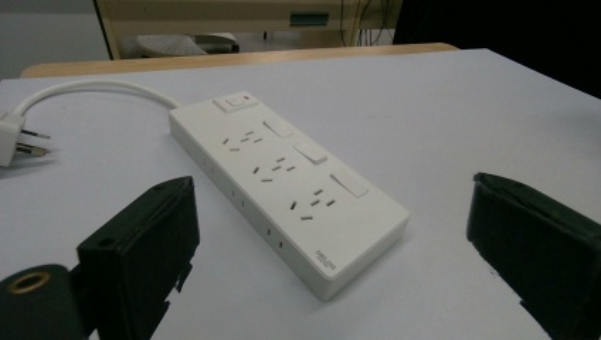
Q1. Which object has the greater depth, the power strip at (284, 184) or the surface at (346, 44)?
A1. surface at (346, 44)

Q2. depth from camera for the surface at (457, 274)
Report lengths in cm. No need to be exact. Leave out the unit.
A2. 21

Q3. Measure the straight-line distance from the power strip at (284, 184) to the surface at (131, 87). Report lengths in cm. No need to be exact. Leave out the unit.
A3. 23

Q4. Please determine whether the surface at (131, 87) is closer to the camera than the surface at (345, 74). (yes/no)
A4. yes

